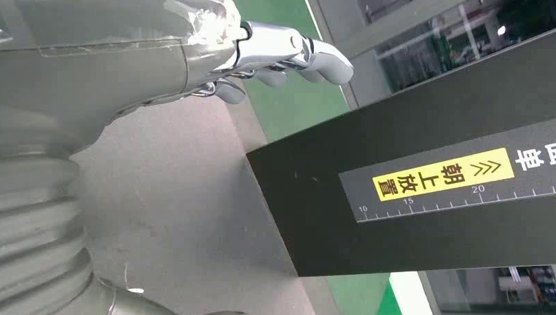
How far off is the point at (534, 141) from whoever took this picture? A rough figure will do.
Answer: ~18 cm
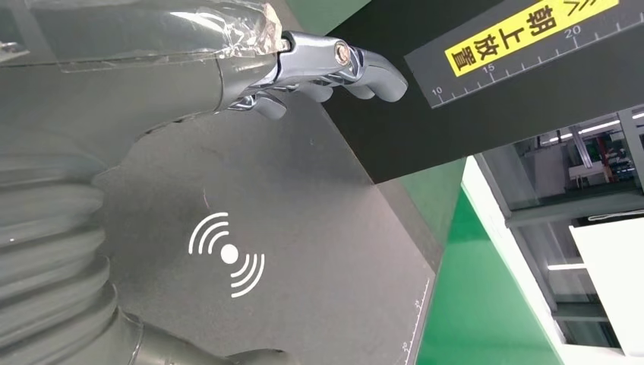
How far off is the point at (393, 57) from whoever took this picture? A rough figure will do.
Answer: ~25 cm
